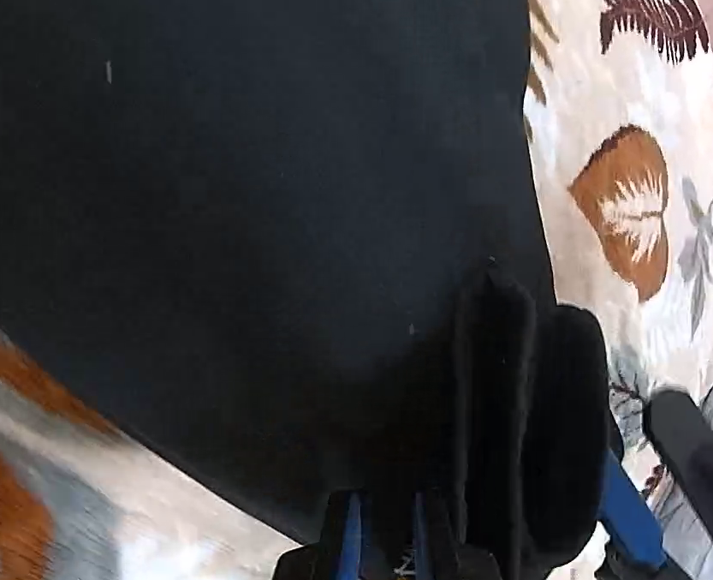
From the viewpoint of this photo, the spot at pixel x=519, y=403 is 5.4 inches away.
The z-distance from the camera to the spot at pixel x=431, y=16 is 5.0 inches.
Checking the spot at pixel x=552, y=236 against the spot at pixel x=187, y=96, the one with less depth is the spot at pixel x=187, y=96.
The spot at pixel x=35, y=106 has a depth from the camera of 3.0 inches.
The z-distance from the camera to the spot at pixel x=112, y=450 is 4.1 inches.
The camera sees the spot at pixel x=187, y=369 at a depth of 4.2 inches.
